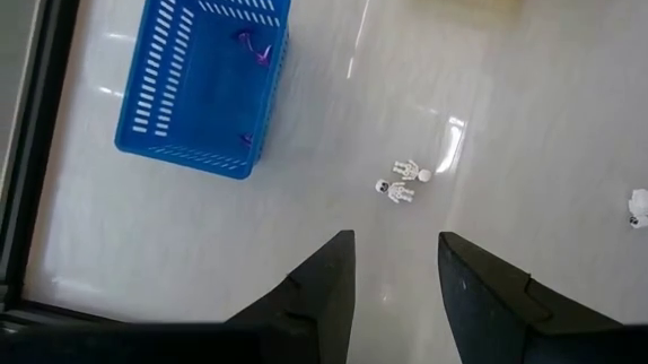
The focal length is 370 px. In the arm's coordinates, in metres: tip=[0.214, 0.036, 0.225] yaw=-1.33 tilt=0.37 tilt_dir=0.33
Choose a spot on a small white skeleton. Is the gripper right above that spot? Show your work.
Small white skeleton: pixel (395, 190)
Where the gripper would land: (386, 209)
Error right in the picture ≈ 0.008 m
Error up in the picture ≈ 0.017 m
Picture right, in the arm's axes = (cos(yaw), sin(yaw)) = (cos(-1.33), sin(-1.33)) = (0.238, -0.971)
Picture up, in the arm's axes = (-sin(yaw), cos(yaw)) = (0.971, 0.238)
Move = error right × picture right + error up × picture up = 0.008 × (0.238, -0.971) + 0.017 × (0.971, 0.238) = (0.018, -0.004) m
New position = tip + move = (0.214, 0.036) + (0.018, -0.004) = (0.232, 0.032) m
Distance to move = √(0.018² + (-0.004)²) = 0.018 m
Lined up (within 0.02 m)? 0.018 < 0.02, so yes
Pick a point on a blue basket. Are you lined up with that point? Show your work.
Blue basket: pixel (201, 87)
Where the gripper would land: (386, 209)
Error right in the picture ≈ -0.171 m
Error up in the picture ≈ 0.115 m
Picture right, in the arm's axes = (cos(yaw), sin(yaw)) = (cos(-1.33), sin(-1.33)) = (0.238, -0.971)
Picture up, in the arm's axes = (-sin(yaw), cos(yaw)) = (0.971, 0.238)
Move = error right × picture right + error up × picture up = -0.171 × (0.238, -0.971) + 0.115 × (0.971, 0.238) = (0.071, 0.193) m
New position = tip + move = (0.214, 0.036) + (0.071, 0.193) = (0.285, 0.229) m
Distance to move = √(0.071² + 0.193²) = 0.206 m
Lined up (within 0.02 m)? 0.206 ≥ 0.02, so no
